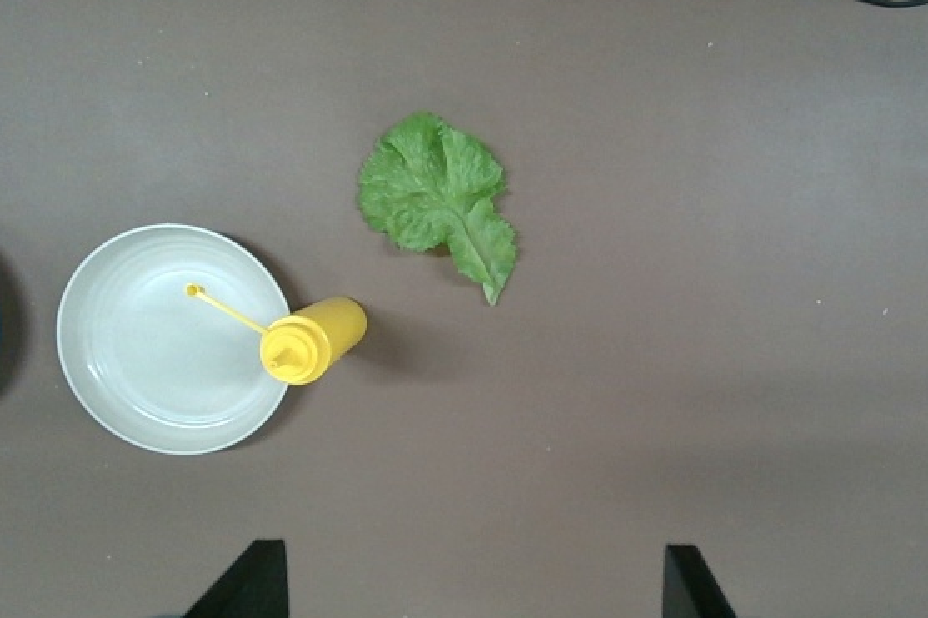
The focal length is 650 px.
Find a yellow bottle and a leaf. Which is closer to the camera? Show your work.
Yellow bottle: at (317, 333), depth ~ 43.6 cm
Leaf: at (432, 180), depth ~ 54.9 cm
Depths: 43.6 < 54.9
Answer: yellow bottle
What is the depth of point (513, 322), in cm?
58.2
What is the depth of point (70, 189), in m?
0.546
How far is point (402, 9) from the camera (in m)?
0.540
